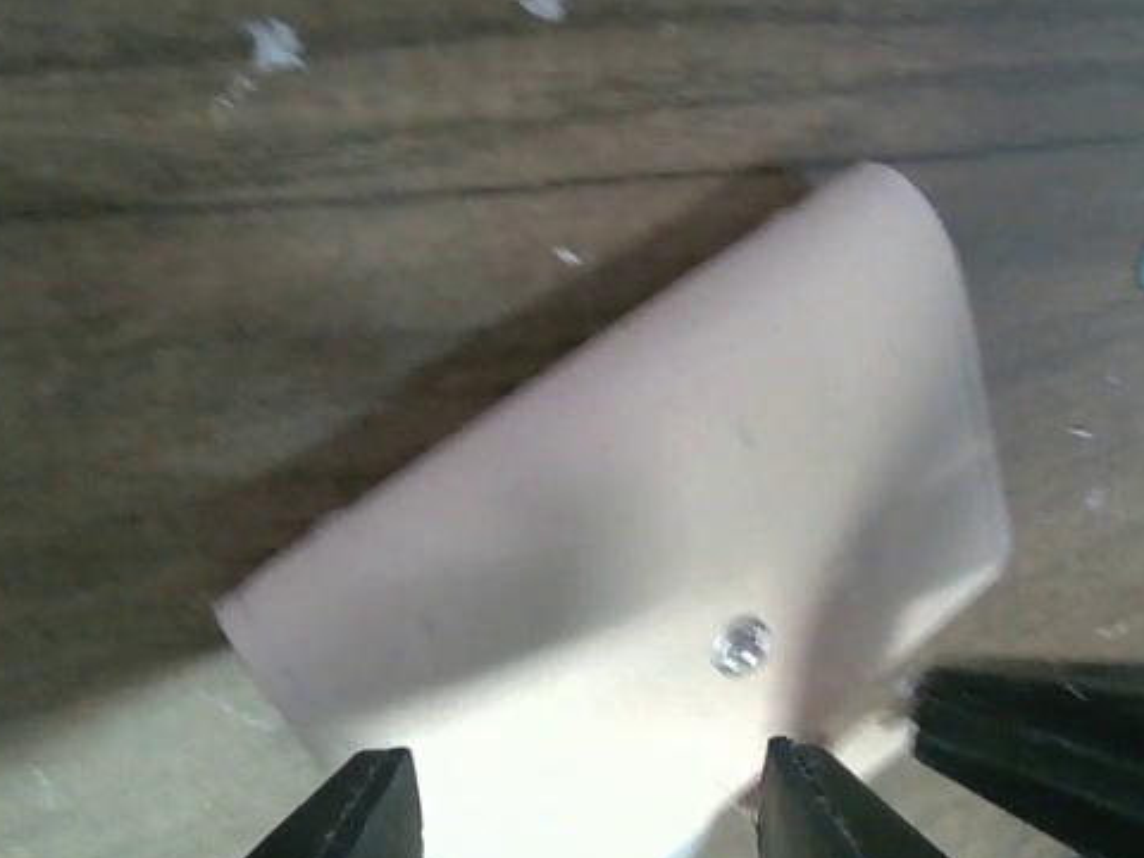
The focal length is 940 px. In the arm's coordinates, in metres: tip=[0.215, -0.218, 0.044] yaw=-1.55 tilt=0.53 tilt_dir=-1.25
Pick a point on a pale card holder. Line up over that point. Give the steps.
Pale card holder: pixel (658, 566)
Going straight down, the gripper lands at: (511, 713)
Gap right in the picture ~ 0.020 m
Gap up in the picture ~ 0.015 m
Picture right, in the arm's axes = (cos(yaw), sin(yaw)) = (cos(-1.55), sin(-1.55)) = (0.021, -1.000)
Picture up, in the arm's axes = (-sin(yaw), cos(yaw)) = (1.000, 0.021)
Move = gap right * picture right + gap up * picture up = 0.020 * (0.021, -1.000) + 0.015 * (1.000, 0.021) = (0.015, -0.020) m
Target = tip + move = (0.215, -0.218) + (0.015, -0.020) = (0.230, -0.238) m
Distance to move = sqrt(0.015**2 + (-0.020)**2) = 0.025 m
Lined up already (within 0.02 m)? 0.025 >= 0.02, so no
